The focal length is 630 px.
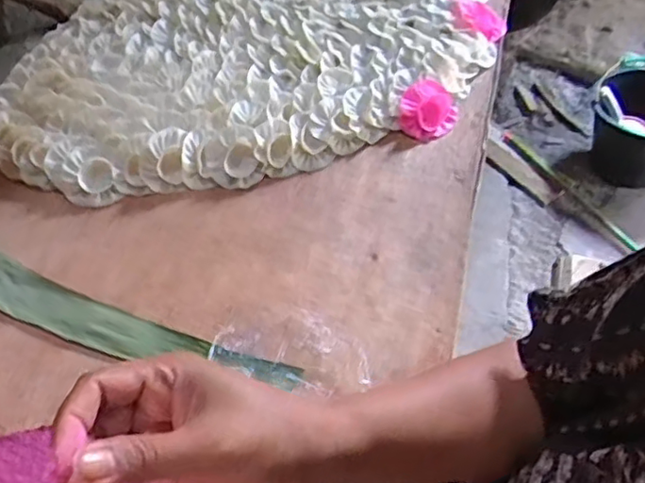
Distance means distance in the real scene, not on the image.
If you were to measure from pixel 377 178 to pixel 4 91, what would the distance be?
49.8 cm

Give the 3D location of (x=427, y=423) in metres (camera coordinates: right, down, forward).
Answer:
(0.060, 0.104, 0.359)

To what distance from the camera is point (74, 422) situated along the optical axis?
262 mm

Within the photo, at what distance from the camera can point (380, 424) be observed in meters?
0.331

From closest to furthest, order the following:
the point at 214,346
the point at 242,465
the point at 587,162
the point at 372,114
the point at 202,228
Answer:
1. the point at 242,465
2. the point at 214,346
3. the point at 202,228
4. the point at 372,114
5. the point at 587,162

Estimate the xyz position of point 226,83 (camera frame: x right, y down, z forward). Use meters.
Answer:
(-0.122, -0.201, 0.799)

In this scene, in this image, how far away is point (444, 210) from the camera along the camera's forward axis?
705 millimetres

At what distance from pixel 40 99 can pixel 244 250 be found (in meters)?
0.351

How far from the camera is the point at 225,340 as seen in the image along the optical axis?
0.606 m

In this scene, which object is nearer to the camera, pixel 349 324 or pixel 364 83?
pixel 349 324

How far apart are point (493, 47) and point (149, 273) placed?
559 millimetres

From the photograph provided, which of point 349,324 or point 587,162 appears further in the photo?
point 587,162

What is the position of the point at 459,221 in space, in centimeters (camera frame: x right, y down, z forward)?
(15.1, -2.2, 69.7)

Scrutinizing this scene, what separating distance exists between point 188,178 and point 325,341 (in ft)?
0.893

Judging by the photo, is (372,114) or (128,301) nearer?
(128,301)

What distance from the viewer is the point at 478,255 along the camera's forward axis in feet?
5.956

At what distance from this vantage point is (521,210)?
1898 mm

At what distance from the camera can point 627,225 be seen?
1.935 meters

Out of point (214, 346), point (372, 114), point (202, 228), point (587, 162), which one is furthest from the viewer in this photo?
point (587, 162)

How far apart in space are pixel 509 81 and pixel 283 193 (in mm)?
1582

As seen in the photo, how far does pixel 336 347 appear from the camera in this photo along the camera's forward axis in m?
0.598

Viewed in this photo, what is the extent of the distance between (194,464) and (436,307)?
40.7 centimetres

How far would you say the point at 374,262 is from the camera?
669mm
